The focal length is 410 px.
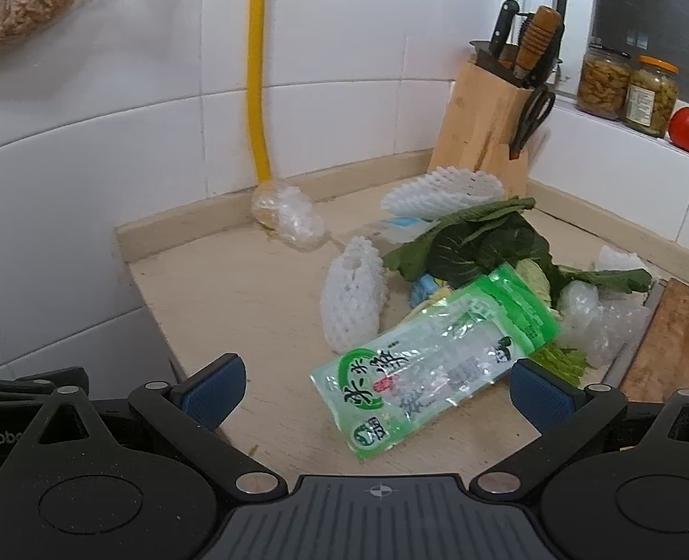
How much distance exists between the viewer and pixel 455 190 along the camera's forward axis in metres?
0.34

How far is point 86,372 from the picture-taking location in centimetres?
46.1

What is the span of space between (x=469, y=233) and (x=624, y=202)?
1.168 ft

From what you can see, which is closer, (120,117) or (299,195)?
(120,117)

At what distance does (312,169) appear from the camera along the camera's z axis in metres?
0.56

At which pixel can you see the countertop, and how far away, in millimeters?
(249, 291), 395 millimeters

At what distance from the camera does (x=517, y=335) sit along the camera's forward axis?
26.1 centimetres

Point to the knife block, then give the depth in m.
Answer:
[485,121], 0.506 m

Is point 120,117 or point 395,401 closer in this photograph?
point 395,401

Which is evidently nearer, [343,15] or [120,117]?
[120,117]

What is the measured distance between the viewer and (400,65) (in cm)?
56.6

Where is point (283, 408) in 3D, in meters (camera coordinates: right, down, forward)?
(-0.044, 0.091, 0.280)

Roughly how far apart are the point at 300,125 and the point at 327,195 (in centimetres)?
11.4

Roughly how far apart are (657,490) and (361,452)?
0.22 metres

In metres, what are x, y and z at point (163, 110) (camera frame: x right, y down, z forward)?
(-0.202, -0.182, 0.391)

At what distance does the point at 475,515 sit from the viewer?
49 millimetres

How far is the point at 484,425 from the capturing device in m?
0.27

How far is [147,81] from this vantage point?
36.1 cm

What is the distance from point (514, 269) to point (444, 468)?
0.555 feet
